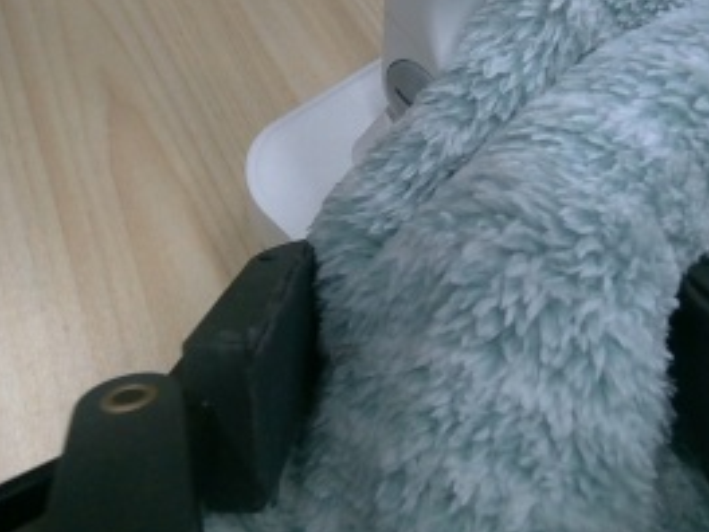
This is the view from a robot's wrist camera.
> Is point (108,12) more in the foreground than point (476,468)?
no
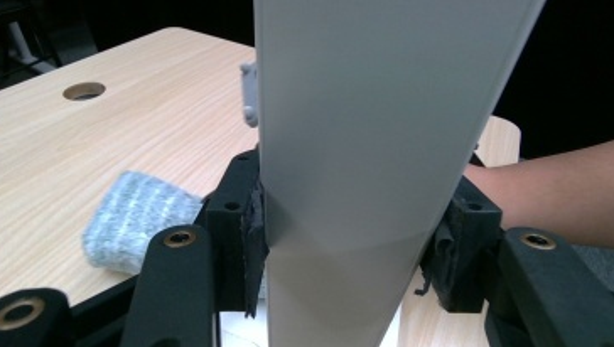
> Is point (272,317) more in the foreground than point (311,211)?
no
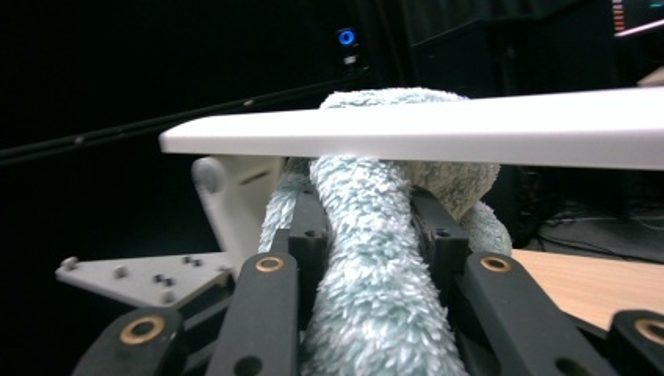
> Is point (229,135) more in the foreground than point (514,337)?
no
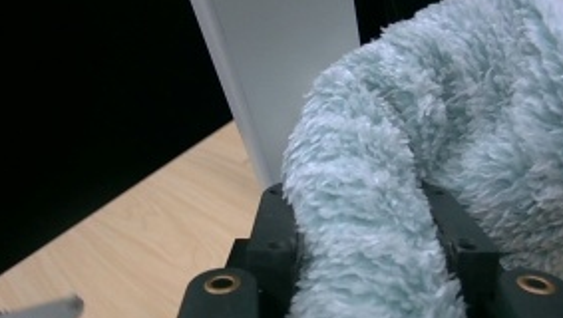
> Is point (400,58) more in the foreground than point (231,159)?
yes
